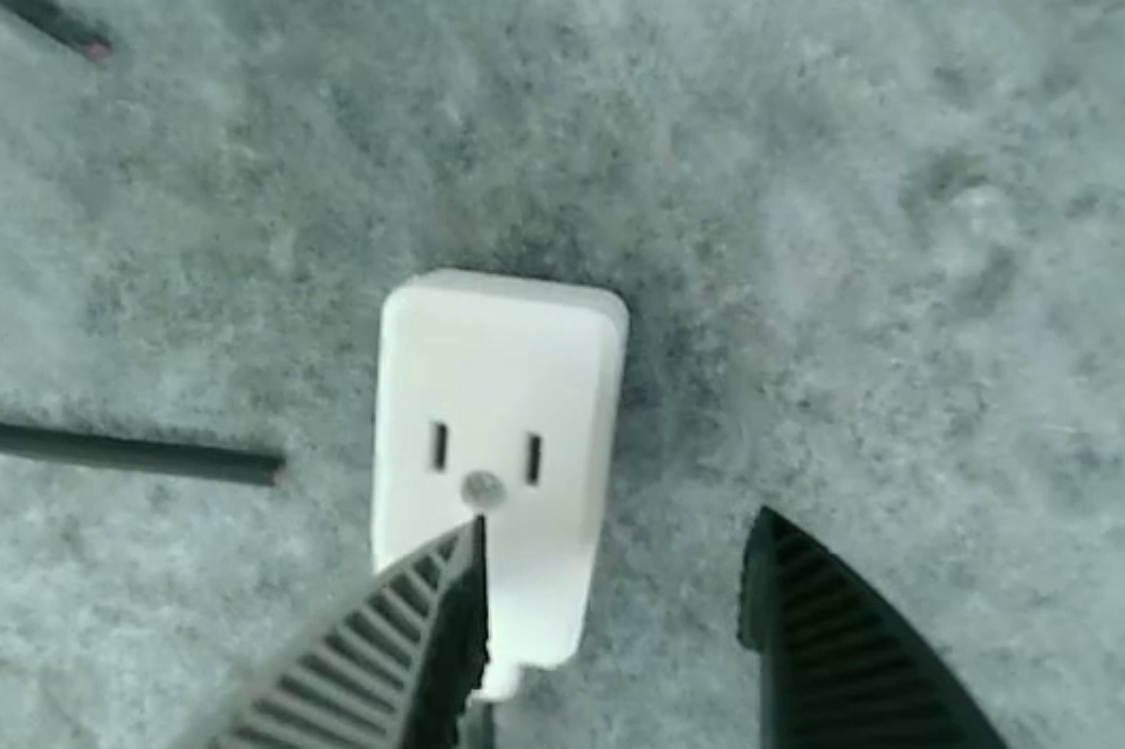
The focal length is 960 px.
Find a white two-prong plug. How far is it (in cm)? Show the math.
Location: (497, 368)
Endpoints: (373, 472), (603, 501)
Apparent size = √((603 - 373)² + (501 - 472)²) = 232 px
Actual size ≈ 2.9 cm
Distance = focal length × actual size / apparent size = 960 × 2.9 / 232 = 12.0 cm
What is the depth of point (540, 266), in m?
0.122
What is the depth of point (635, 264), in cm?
12.1
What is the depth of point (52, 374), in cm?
13.3
